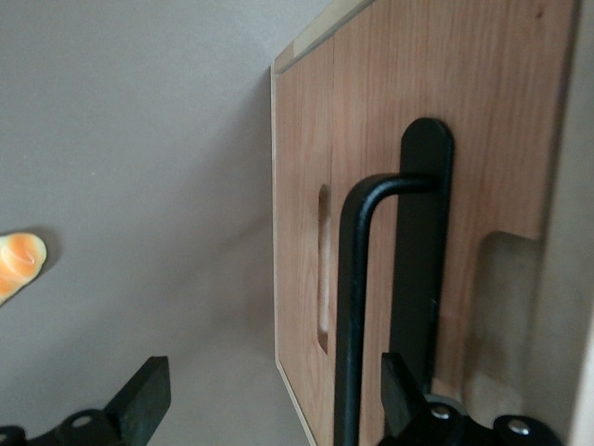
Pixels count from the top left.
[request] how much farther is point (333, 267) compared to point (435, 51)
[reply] ~9.2 cm
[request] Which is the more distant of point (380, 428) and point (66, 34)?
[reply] point (66, 34)
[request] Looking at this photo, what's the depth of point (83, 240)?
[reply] ~33.2 cm
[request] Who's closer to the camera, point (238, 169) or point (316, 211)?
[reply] point (316, 211)
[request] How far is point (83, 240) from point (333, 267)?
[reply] ~24.9 cm
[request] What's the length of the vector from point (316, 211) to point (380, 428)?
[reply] ~13.3 cm
